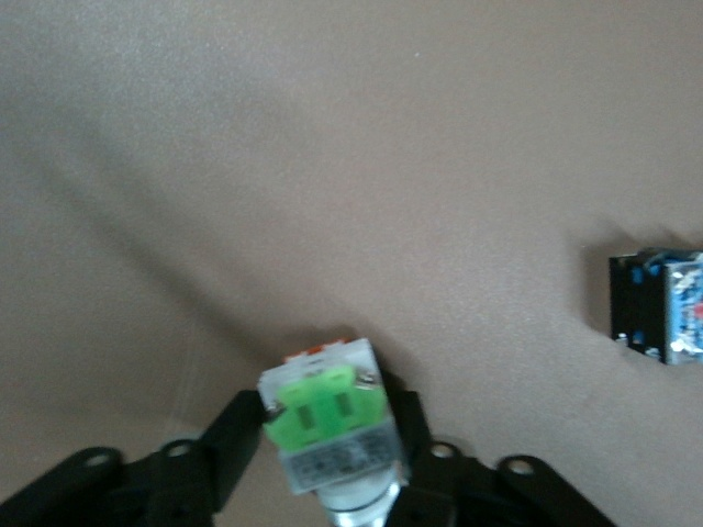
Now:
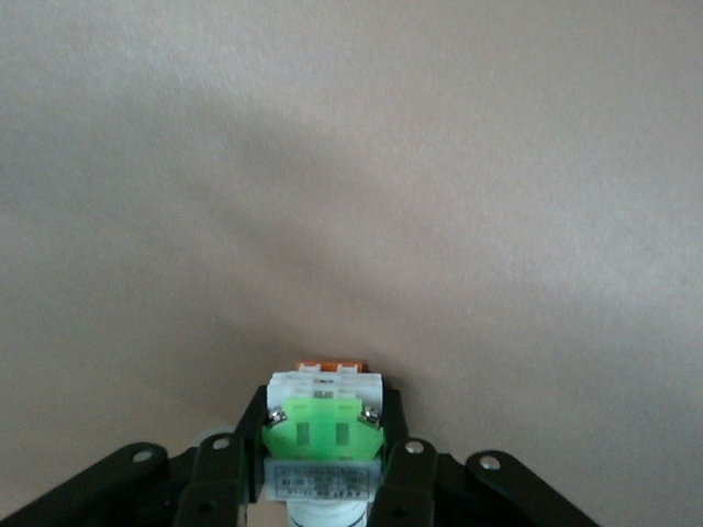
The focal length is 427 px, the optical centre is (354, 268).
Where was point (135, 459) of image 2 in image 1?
on the gripper
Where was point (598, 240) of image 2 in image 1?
hidden
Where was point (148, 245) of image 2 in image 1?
out of view
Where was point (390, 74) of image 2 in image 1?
[260, 265]
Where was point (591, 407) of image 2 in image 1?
out of view
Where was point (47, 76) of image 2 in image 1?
out of view
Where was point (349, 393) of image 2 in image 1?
moved
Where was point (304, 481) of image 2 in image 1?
moved
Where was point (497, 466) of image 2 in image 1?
on the gripper
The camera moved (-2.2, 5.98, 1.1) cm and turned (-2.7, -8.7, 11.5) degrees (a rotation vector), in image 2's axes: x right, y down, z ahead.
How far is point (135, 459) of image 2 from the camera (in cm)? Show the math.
Same point in image 1: it moves with the camera, so can't triangulate
Estimated depth ≈ 10.7 cm
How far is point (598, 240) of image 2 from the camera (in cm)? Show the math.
Same point in image 1: hidden, so can't triangulate
Estimated depth ≈ 14.4 cm
